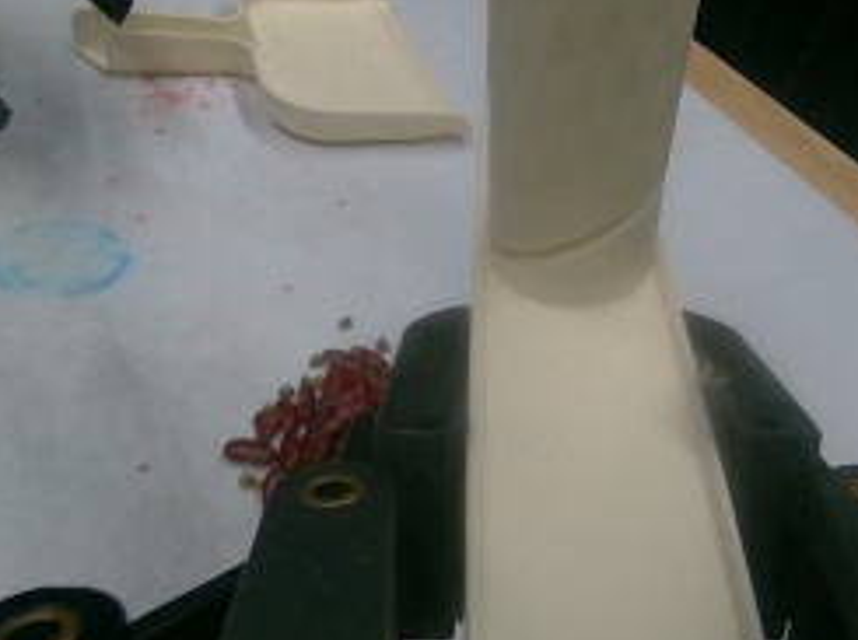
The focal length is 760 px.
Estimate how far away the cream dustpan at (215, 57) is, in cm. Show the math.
Actual span ≈ 17.9 cm
Endpoints: (85, 57), (418, 57)
Span in pixels = 418 - 85 = 333 px
Depth = focal length * actual span / span in pixels = 760 * 17.9 / 333 = 40.9 cm
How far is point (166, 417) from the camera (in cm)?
24.7
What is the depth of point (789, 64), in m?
1.450
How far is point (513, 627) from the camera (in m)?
0.071
